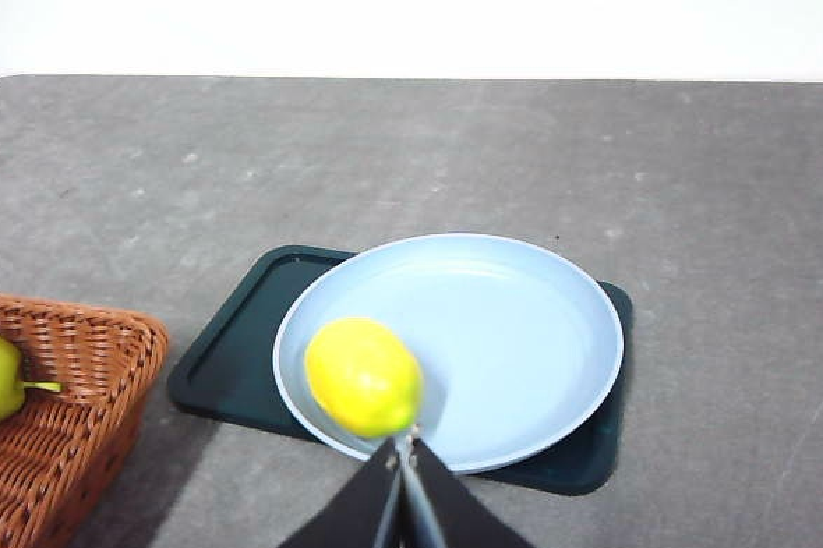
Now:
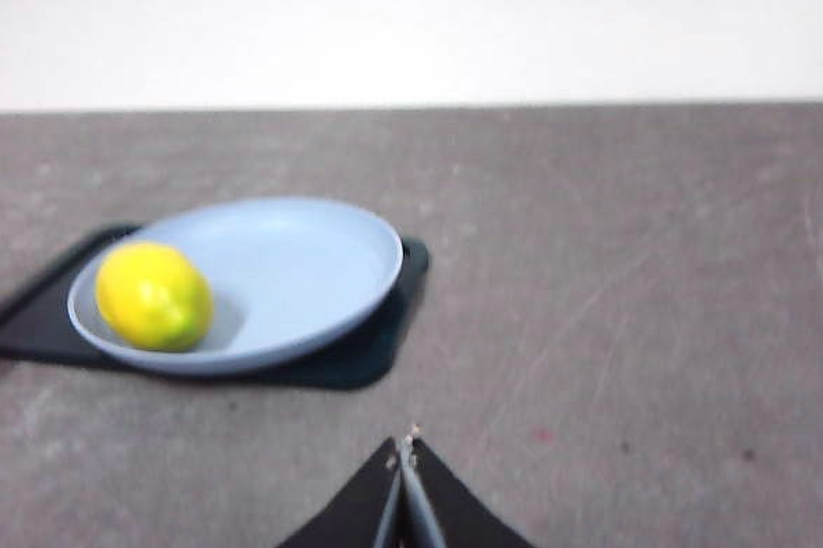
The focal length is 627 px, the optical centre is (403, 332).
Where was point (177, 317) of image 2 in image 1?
[400, 415]
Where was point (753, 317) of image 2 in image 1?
out of view
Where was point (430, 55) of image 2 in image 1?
[600, 23]
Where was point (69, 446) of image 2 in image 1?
hidden
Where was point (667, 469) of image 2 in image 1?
out of view
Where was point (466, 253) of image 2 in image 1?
[672, 304]
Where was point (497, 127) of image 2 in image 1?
[677, 114]
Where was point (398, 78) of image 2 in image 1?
[559, 48]
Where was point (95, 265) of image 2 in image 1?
[289, 320]
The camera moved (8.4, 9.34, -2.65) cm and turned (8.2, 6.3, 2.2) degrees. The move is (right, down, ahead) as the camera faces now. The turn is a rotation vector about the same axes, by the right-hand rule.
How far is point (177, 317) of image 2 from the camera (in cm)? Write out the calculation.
Same point in image 1: (400, 415)
Lens distortion: small
With the camera's turn undone = (400, 415) rotated by (-8.2, -6.3, -2.2) degrees = (335, 511)
Disparity in y = 511 − 317 = 194 px
Pixels from centre = 511 − 332 = 179 px
Depth = (focal length × move down − pixels from centre × move ahead) / disparity = (627 × 9.34 − 179 × (-2.65)) / 194 = (5856.18 − (-474.35)) / 194 = 6330.53 / 194 = 32.6 cm
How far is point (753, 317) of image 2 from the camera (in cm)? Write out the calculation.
Same point in image 1: out of view, so can't triangulate
Depth by eye ≈ 36.8 cm
